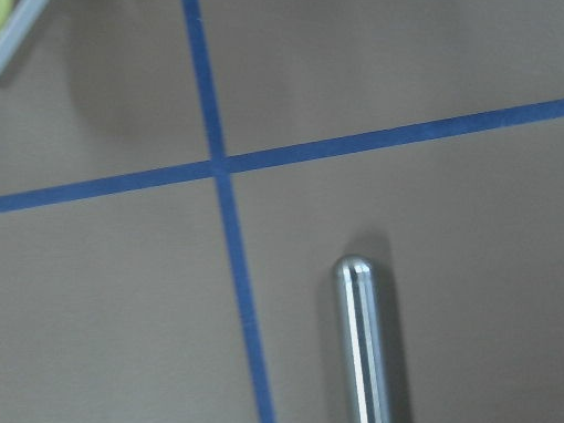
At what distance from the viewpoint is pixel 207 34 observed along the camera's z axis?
1.103 ft

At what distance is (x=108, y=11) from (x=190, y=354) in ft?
0.771

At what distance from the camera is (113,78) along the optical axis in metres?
0.345

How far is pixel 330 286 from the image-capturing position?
34.0cm

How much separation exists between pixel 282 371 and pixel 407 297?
97mm

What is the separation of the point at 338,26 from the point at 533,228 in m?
0.180

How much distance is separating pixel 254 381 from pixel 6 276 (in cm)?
18.6

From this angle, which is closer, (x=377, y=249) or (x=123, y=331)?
(x=377, y=249)

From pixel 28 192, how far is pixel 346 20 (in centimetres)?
24.3

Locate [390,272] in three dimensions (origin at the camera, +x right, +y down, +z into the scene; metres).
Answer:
(0.071, 0.040, 0.334)

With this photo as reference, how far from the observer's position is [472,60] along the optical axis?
32.1 centimetres

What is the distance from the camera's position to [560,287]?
32.5 centimetres

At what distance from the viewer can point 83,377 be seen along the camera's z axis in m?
0.362

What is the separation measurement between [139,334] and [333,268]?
5.49 inches

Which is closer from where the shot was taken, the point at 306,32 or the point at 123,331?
the point at 306,32

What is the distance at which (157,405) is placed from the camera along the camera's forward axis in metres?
0.359

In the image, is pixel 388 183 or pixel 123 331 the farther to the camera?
pixel 123 331

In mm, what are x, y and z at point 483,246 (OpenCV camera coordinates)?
(130, 22, 328)

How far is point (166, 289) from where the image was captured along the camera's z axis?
352 millimetres

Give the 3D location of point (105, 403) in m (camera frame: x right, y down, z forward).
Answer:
(-0.121, 0.132, 0.362)

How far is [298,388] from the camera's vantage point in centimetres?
34.8
